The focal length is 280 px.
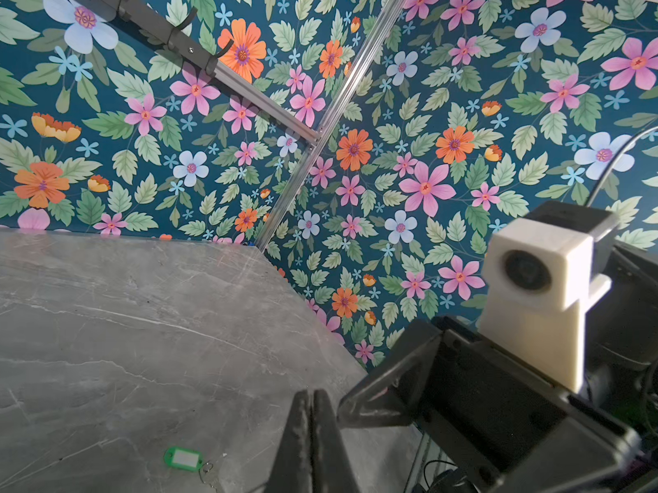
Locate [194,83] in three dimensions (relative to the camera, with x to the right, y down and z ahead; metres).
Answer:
(-0.280, -0.316, 0.558)

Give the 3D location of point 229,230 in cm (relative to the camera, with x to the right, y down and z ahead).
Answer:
(-32.0, -4.8, 86.1)

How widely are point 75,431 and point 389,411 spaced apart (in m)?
0.361

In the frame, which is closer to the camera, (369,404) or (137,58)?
(369,404)

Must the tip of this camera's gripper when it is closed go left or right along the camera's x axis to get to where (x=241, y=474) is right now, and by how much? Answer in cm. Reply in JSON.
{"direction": "left", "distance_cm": 11.3}

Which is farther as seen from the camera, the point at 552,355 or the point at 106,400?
the point at 106,400

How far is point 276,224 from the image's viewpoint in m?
0.978

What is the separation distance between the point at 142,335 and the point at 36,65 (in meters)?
0.411

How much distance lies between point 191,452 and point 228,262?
0.475 meters

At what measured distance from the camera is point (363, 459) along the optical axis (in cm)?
6.4

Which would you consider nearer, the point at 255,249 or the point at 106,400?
the point at 106,400

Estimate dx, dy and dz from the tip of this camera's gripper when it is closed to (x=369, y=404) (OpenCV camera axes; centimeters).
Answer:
(2.8, 3.1, 6.2)

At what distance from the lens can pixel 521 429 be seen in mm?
143

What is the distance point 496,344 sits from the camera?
16.7cm

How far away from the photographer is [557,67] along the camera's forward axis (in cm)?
62.7

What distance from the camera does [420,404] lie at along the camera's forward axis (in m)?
0.181

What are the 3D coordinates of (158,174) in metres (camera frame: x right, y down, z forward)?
(-0.388, -0.152, 0.606)

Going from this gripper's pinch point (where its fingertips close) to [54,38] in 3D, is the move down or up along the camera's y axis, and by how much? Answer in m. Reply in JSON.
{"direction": "up", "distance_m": 0.338}

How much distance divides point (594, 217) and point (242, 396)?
0.493 m

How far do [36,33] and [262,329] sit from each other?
0.588 metres

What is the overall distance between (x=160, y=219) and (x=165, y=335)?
1.068ft

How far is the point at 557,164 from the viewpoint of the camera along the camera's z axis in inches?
24.55

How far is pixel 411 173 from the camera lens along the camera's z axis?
774 millimetres

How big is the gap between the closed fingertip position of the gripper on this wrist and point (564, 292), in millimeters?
113

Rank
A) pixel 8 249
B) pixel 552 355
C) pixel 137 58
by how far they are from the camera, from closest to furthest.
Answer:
pixel 552 355 → pixel 8 249 → pixel 137 58

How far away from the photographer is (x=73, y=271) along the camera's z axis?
448 millimetres

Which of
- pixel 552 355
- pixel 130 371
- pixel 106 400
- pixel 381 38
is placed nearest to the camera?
pixel 552 355
